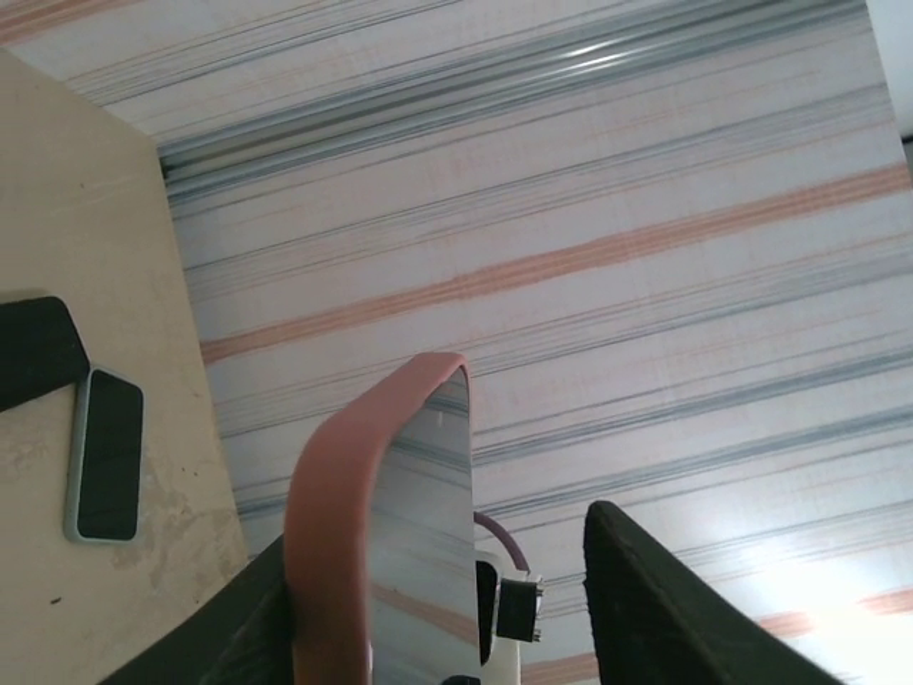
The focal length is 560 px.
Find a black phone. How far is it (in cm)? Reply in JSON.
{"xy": [43, 356], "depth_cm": 44.0}
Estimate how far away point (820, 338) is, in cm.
71.4
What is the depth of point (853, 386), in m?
0.71
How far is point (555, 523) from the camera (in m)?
0.73
